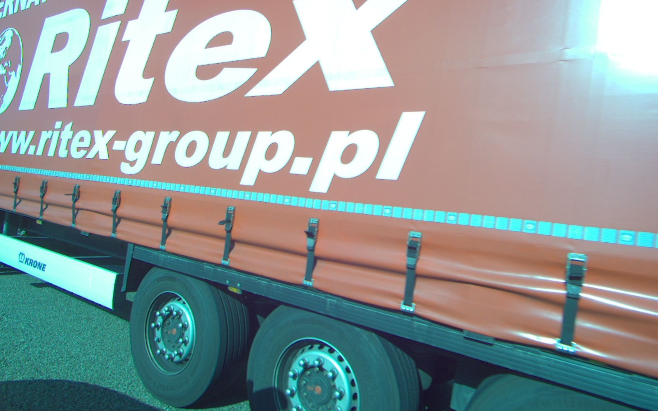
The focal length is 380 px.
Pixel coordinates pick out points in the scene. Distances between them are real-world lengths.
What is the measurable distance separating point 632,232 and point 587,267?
0.50 metres

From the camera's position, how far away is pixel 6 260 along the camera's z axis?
432 cm

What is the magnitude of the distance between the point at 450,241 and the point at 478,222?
0.18m

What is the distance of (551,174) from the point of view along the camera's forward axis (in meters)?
1.53

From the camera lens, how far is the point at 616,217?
5.74ft

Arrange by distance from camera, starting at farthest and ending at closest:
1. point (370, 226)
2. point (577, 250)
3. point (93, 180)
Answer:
point (93, 180) > point (370, 226) > point (577, 250)

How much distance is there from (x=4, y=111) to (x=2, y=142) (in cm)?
34

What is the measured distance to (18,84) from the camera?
14.3 feet

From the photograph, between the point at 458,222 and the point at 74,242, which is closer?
the point at 458,222

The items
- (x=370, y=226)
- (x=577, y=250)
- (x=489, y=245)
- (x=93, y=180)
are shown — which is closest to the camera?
(x=577, y=250)

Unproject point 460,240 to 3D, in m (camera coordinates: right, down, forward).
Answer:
(0.74, 0.19, 2.11)

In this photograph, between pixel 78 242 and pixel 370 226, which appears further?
pixel 78 242

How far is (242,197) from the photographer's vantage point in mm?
2382

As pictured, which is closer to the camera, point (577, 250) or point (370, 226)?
point (577, 250)

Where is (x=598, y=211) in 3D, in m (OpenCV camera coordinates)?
(1.23, 0.03, 1.71)

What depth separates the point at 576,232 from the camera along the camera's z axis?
171 cm

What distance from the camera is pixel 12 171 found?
14.5 ft

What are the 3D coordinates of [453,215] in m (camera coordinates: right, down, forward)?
(0.72, 0.06, 2.20)

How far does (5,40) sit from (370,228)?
16.9ft

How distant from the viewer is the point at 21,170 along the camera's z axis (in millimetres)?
4296

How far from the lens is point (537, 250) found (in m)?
1.86

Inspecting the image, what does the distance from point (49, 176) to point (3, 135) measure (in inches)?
45.8

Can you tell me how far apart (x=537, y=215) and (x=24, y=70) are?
17.1ft
